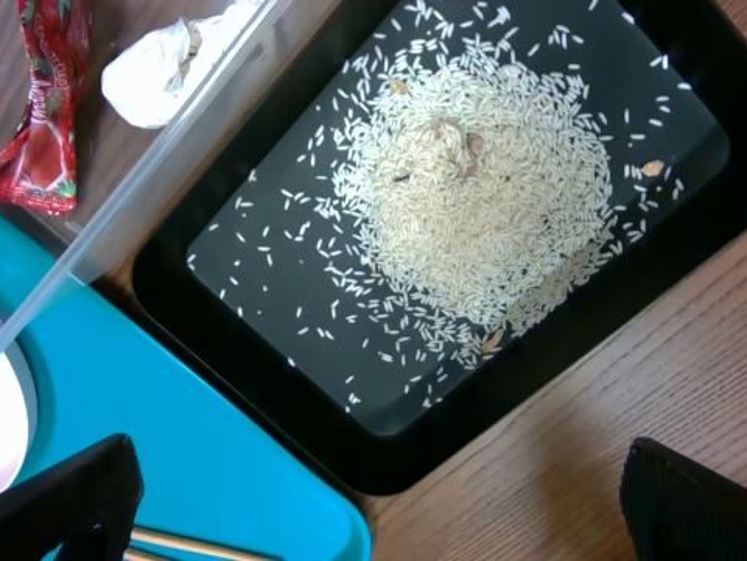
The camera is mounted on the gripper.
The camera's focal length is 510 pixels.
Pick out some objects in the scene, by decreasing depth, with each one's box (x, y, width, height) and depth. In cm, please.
1. white rice pile: [333, 39, 279, 327]; 25.4 cm
2. crumpled white tissue: [101, 0, 159, 129]; 22.7 cm

